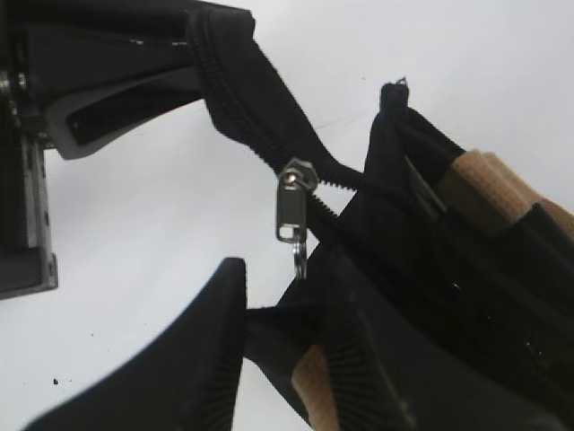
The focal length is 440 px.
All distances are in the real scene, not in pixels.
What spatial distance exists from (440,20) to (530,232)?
0.925 ft

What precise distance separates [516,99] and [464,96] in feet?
0.119

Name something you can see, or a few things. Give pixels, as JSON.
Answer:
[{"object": "zipper", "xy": [255, 98]}, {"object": "bag", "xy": [466, 296]}]

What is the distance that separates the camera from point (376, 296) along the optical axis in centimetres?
9.4

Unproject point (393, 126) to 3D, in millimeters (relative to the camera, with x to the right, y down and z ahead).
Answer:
(33, -23, 141)

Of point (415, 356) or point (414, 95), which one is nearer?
point (415, 356)

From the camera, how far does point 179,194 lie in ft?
1.166

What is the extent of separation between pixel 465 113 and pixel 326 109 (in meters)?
0.106

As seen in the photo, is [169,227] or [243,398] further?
[169,227]

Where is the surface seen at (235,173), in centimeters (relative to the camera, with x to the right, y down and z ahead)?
(-4.3, -2.0, 35.1)

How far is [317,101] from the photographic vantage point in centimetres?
35.9

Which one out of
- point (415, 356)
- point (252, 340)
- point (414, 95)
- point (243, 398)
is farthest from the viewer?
point (414, 95)

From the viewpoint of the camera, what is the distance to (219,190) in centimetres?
35.0

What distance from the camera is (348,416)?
89 millimetres

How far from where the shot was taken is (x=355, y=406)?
3.18 inches

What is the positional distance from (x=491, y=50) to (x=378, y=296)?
0.316 metres

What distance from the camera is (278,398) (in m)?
0.296

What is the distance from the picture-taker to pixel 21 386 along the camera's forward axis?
0.336 m
